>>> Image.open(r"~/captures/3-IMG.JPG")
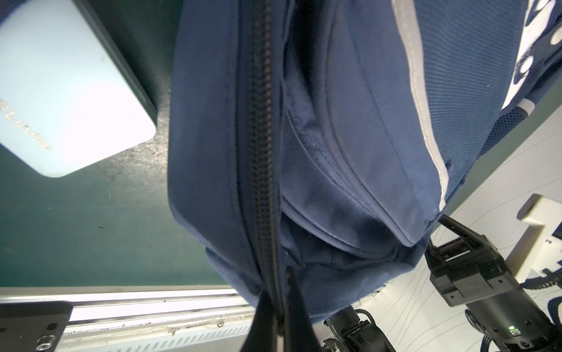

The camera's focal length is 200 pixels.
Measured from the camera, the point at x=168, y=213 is 176 millimeters away.
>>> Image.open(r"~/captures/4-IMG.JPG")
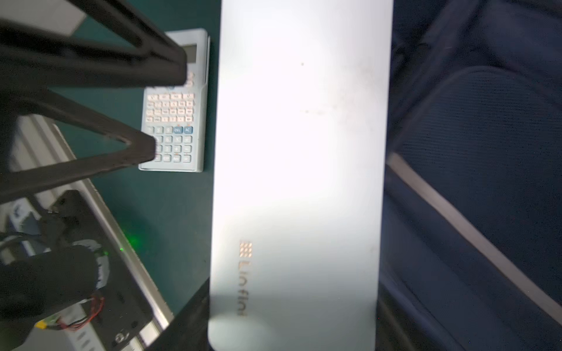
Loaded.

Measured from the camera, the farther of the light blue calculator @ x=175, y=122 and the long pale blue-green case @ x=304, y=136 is the light blue calculator.
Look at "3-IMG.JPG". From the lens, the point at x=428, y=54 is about 85 millimeters away.
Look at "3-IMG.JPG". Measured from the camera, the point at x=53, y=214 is 138 millimeters away.
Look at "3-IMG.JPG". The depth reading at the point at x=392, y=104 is 85 millimeters.
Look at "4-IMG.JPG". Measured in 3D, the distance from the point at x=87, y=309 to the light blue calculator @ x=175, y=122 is 244 millimeters.
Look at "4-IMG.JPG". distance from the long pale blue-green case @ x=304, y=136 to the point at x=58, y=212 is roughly 367 millimeters
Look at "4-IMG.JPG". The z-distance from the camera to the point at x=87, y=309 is 243 millimeters.
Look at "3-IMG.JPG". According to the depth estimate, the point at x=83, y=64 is 89 millimeters from the camera.
